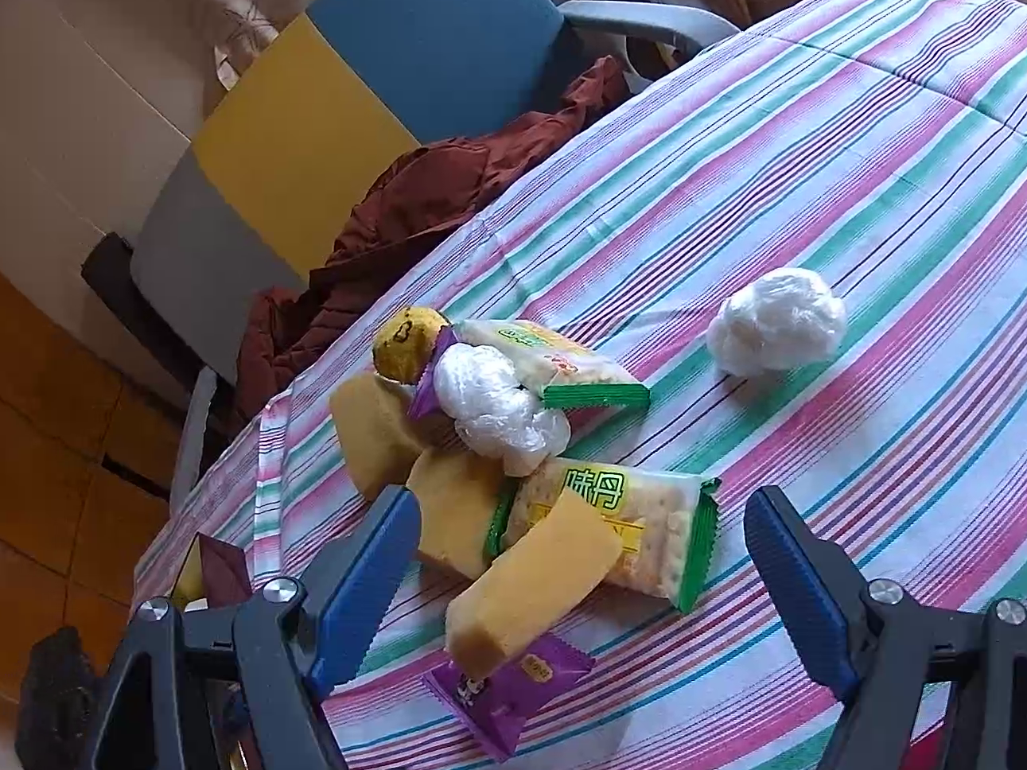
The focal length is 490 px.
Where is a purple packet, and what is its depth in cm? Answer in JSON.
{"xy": [496, 705], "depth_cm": 15.9}
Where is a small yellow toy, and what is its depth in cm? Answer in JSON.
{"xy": [403, 342], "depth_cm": 28.4}
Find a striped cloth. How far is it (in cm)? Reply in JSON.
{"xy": [819, 116], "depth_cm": 27.9}
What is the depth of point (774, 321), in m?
0.187
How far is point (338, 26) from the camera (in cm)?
67.6
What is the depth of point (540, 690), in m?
0.164
